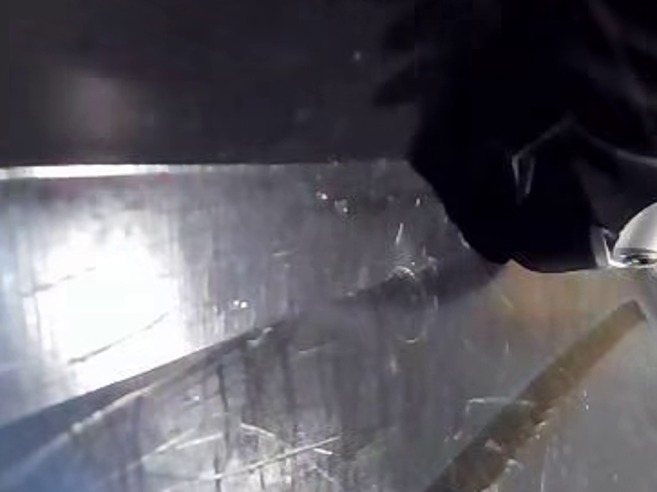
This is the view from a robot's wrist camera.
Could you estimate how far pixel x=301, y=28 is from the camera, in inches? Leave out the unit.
4.3
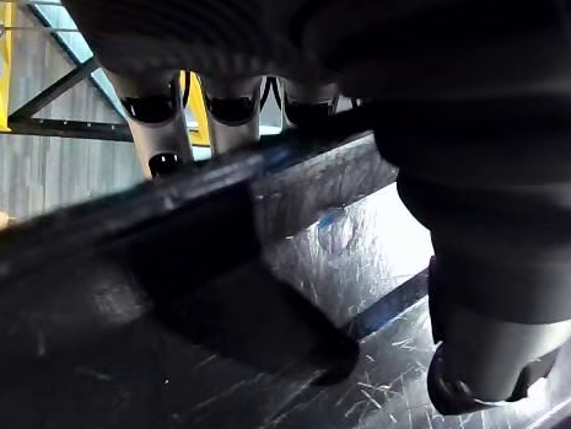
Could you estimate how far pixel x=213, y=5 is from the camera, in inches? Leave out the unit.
2.9
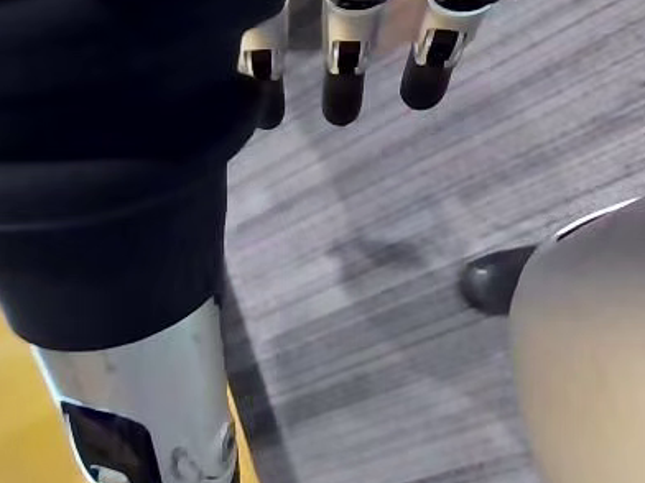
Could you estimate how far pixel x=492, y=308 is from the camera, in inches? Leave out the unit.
23.1
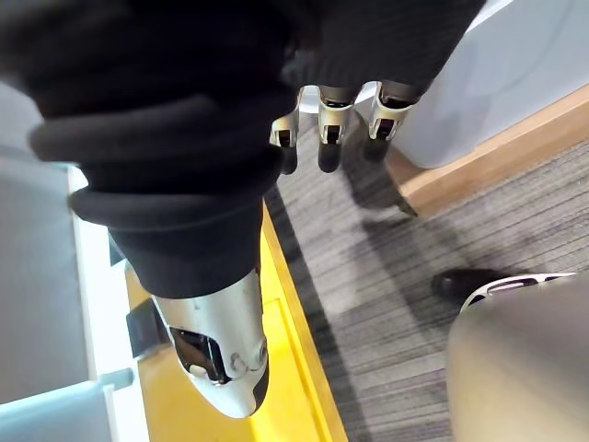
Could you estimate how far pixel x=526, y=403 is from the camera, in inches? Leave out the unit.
3.8
